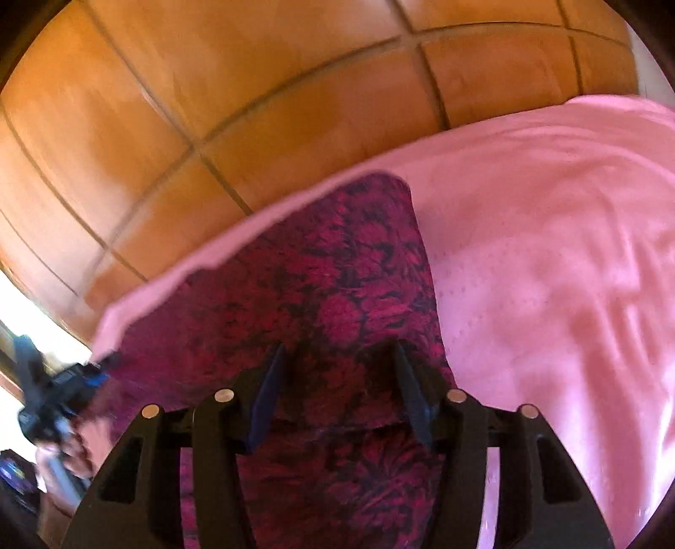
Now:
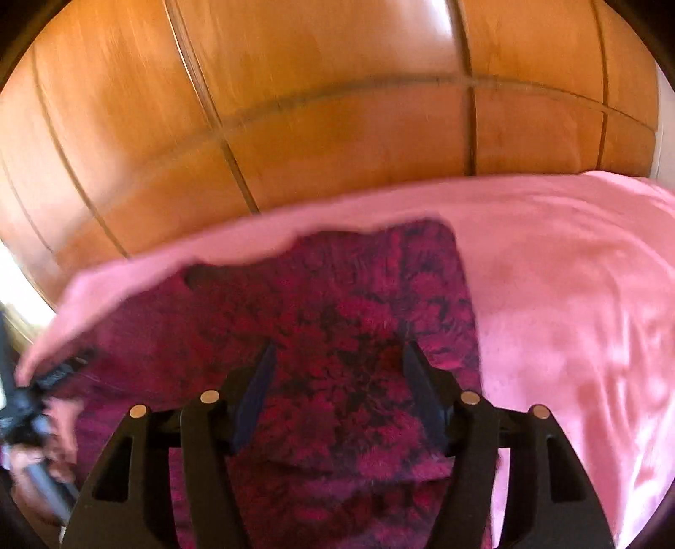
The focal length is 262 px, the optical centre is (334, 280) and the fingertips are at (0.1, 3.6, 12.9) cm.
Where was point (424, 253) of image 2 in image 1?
[368, 205]
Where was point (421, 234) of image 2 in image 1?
[366, 189]
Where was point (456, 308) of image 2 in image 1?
[403, 251]
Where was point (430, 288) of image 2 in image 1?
[376, 237]
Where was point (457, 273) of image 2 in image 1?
[404, 217]
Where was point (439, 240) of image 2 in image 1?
[385, 190]
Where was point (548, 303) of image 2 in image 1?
[527, 231]
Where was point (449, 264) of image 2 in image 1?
[395, 211]
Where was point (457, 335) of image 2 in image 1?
[403, 279]
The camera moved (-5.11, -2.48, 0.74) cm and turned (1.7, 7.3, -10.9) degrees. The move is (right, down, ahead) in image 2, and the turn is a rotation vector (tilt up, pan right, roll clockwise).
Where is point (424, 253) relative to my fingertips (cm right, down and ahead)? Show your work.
Same point in image 1: (368, 205)
Lens distortion: small
Without the rotation = (368, 205) rotated by (-1.7, -7.3, 10.9) degrees = (347, 219)
Parallax in x = 347 - 424 = -77 px
Pixels from centre = 347 - 334 = 13 px
Depth = (focal length * move right - pixels from centre * move ahead) / parallax = (262 * (-5.11) - 13 * 0.74) / (-77) = (-1338.82 - 9.62) / (-77) = -1348.44 / (-77) = 17.5 cm
Right of the camera: about 6.3 cm
Down from the camera: about -1.9 cm
From the fingertips = (right, down, depth) - fingertips = (6.3, -1.9, 17.5) - (0.1, 3.6, 12.9) = (6.2, -5.5, 4.6) cm
If I closed now, would that point be between the fingertips? no
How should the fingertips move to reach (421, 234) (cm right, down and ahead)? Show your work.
Same point in image 1: (366, 189)
Lens distortion: small
Without the rotation = (366, 189) rotated by (-1.7, -7.3, 10.9) degrees = (348, 203)
Parallax in x = 348 - 421 = -73 px
Pixels from centre = 348 - 334 = 14 px
Depth = (focal length * move right - pixels from centre * move ahead) / parallax = (262 * (-5.11) - 14 * 0.74) / (-73) = (-1338.82 - 10.36) / (-73) = -1349.18 / (-73) = 18.5 cm
Right of the camera: about 6.4 cm
Down from the camera: about -3.4 cm
From the fingertips = (right, down, depth) - fingertips = (6.4, -3.4, 18.5) - (0.1, 3.6, 12.9) = (6.3, -7.0, 5.6) cm
If I closed now, would that point be between the fingertips? no
